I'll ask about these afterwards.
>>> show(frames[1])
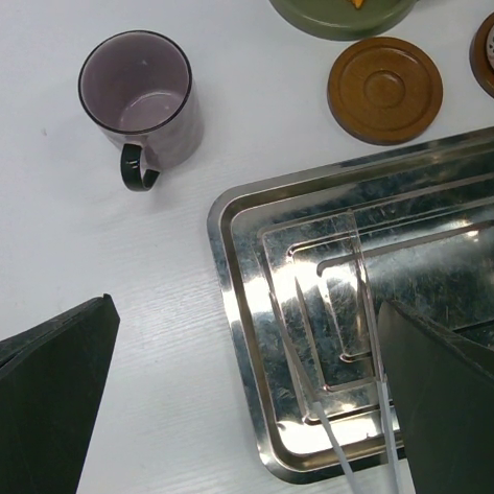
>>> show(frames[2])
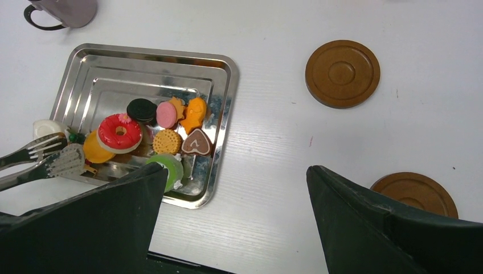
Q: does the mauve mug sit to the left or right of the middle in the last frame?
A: Left.
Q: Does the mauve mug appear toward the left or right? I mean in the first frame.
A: Left.
